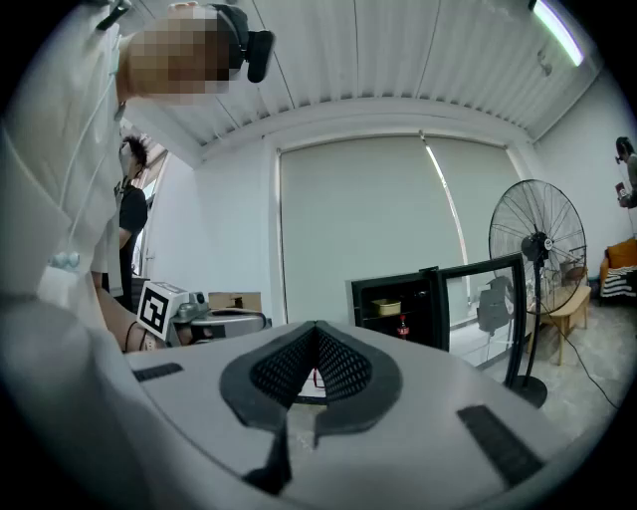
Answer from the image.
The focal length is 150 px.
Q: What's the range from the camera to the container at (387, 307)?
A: 63.9 cm
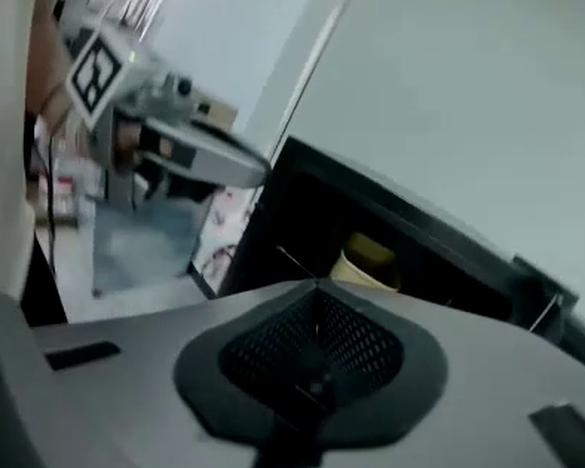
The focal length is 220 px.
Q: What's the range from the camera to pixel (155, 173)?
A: 18.5 cm
